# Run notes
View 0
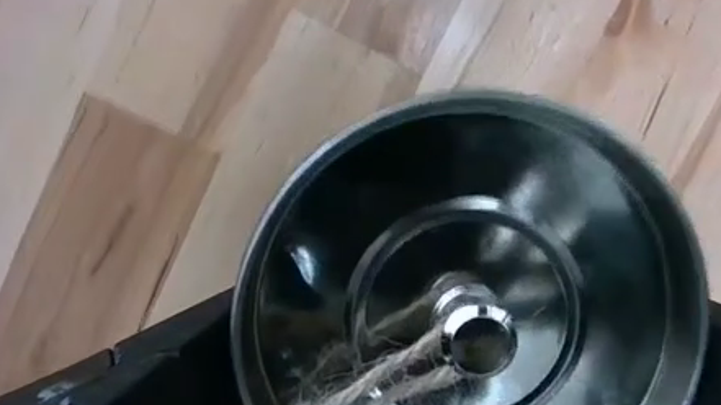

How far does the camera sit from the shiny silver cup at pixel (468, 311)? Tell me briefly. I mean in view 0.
0.08 meters from the camera.
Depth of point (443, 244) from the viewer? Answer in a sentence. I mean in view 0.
I'd say 0.09 meters.
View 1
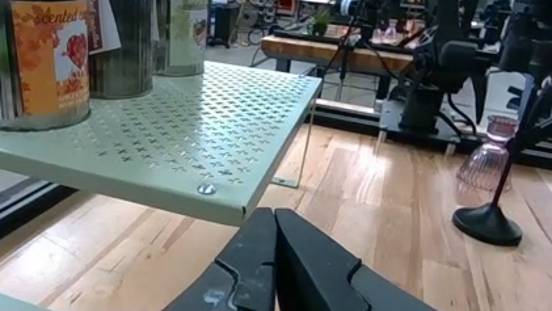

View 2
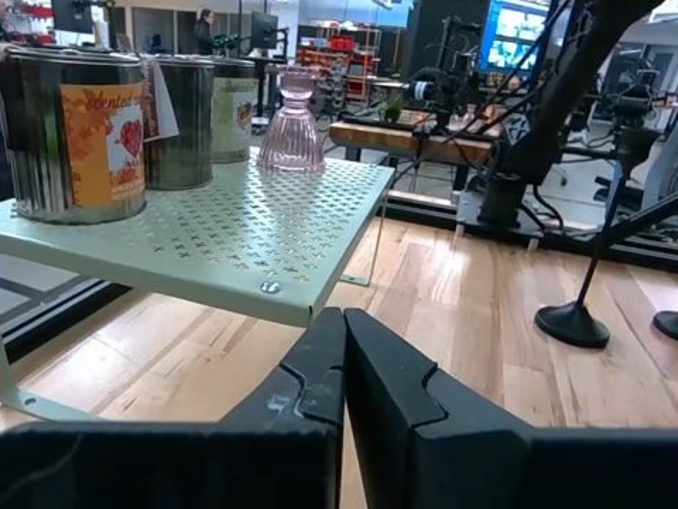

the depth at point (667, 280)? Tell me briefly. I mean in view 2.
Close to 0.64 meters.
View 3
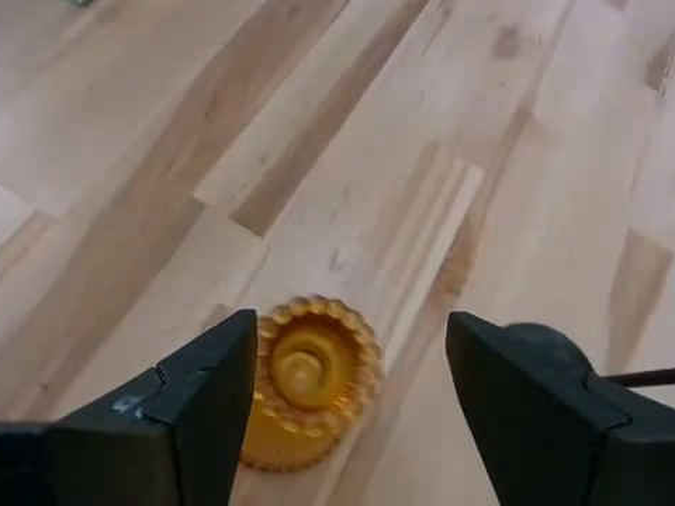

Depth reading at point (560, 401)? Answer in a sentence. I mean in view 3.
It's roughly 0.06 meters from the lens.
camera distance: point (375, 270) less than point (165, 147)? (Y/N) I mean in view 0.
Y.
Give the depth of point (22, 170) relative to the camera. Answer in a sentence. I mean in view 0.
It's 0.17 meters away.
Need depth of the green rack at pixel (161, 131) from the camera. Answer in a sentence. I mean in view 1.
The green rack at pixel (161, 131) sits about 0.28 meters away.
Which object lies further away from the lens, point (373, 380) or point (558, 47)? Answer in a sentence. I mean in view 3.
Point (558, 47) lies farther out.
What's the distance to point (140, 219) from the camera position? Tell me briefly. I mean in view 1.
Looks like 0.43 meters.
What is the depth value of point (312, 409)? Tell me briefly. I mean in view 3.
0.13 meters or so.
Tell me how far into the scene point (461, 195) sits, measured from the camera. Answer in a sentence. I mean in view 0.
That's 0.09 meters.
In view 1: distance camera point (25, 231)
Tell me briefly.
Depth: 0.38 meters.
